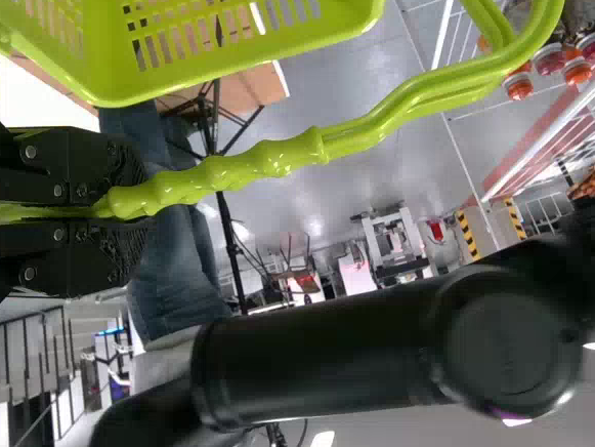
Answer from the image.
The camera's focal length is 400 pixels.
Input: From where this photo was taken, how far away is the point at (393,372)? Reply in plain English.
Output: 0.225 m or so.
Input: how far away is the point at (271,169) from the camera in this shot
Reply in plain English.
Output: 0.171 m.
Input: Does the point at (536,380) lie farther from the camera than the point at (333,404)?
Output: no
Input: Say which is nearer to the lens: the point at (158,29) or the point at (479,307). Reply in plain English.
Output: The point at (479,307) is closer.
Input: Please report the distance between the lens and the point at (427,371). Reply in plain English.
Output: Around 0.215 m.
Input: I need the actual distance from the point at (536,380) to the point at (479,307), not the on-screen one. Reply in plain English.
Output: Straight line: 0.043 m.
